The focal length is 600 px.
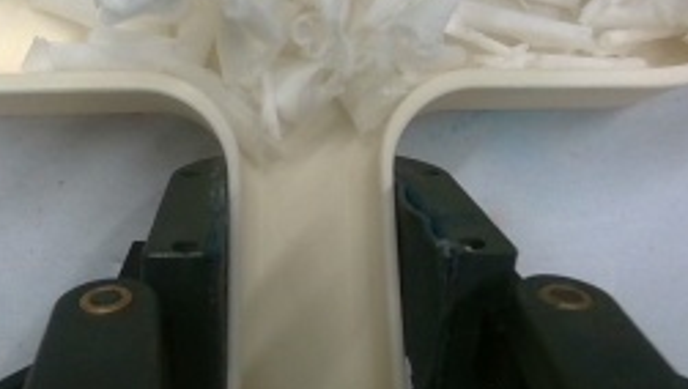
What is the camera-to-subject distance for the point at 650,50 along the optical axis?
11.4 cm

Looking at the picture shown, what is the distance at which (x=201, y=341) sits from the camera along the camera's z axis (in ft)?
0.23

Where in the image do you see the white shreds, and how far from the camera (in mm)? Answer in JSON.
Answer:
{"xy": [379, 1], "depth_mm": 105}

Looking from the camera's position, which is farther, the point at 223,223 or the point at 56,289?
the point at 56,289

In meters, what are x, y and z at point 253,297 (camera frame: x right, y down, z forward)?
(-0.015, 0.017, 0.094)

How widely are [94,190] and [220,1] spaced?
0.136 ft

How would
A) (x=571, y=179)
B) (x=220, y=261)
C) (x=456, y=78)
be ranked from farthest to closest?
(x=571, y=179) > (x=456, y=78) > (x=220, y=261)

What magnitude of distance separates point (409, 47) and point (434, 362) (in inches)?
2.14

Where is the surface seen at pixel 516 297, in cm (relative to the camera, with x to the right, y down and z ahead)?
(2.0, 1.2, 7.1)

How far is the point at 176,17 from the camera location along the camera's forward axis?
0.338 ft

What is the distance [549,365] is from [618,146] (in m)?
0.07

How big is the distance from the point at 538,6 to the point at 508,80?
25 mm

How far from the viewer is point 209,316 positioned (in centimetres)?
7.0

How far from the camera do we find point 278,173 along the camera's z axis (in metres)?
0.10

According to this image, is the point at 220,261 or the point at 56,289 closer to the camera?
the point at 220,261

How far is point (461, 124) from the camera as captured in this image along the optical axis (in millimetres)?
116

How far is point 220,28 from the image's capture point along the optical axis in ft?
0.33

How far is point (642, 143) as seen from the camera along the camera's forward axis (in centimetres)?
12.1
